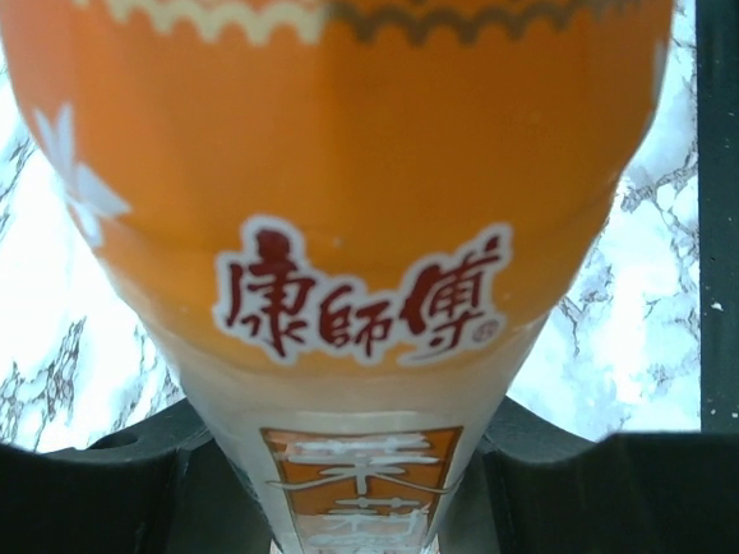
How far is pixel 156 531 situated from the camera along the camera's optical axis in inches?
2.38

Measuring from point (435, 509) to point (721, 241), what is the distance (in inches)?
10.67

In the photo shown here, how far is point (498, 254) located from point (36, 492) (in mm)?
44

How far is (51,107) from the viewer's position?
0.041 m

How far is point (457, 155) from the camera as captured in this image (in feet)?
0.132

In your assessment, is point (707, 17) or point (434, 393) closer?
point (434, 393)

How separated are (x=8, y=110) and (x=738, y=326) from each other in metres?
0.568

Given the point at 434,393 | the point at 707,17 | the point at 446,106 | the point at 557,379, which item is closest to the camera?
the point at 446,106

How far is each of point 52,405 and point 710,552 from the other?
0.374m

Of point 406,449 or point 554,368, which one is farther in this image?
point 554,368

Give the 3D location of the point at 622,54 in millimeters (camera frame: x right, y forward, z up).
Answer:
(21, 40, 18)

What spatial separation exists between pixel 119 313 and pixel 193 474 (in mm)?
305

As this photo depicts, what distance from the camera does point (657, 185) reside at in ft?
0.953

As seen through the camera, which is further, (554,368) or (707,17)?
(707,17)

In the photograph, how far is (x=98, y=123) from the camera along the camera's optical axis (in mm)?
40

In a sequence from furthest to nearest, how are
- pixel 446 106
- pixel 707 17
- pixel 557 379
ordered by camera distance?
pixel 707 17 > pixel 557 379 > pixel 446 106

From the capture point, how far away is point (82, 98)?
0.129 ft

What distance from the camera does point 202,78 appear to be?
3.7 centimetres

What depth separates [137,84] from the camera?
3.8 centimetres

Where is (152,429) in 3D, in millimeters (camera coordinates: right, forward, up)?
(-34, 78, -24)

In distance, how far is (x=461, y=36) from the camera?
3.6 cm

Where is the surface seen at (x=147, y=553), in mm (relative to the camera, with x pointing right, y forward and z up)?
(-27, 59, -33)

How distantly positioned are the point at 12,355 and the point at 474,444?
1.235 feet
